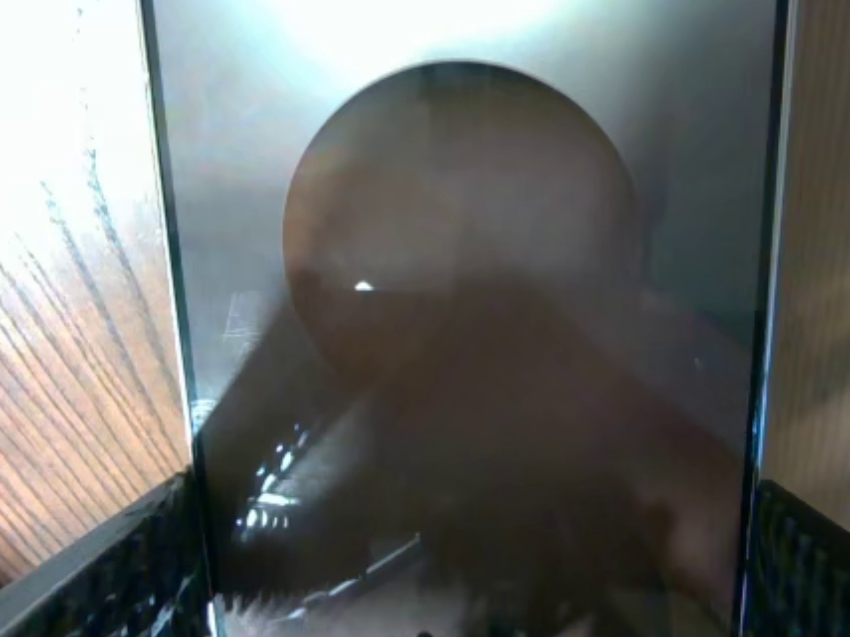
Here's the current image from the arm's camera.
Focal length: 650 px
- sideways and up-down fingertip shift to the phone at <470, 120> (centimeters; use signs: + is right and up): -0.2, 5.5
